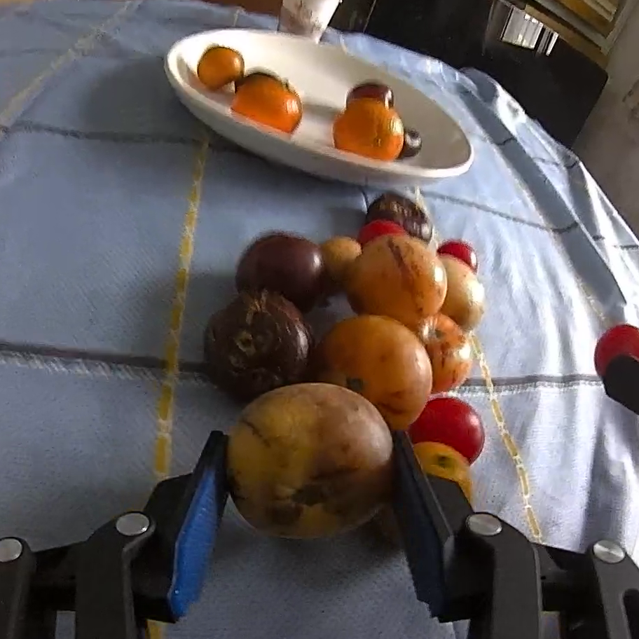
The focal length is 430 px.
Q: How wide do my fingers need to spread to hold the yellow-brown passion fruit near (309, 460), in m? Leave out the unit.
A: 0.044
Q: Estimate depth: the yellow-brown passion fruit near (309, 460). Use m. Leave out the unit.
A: 0.107
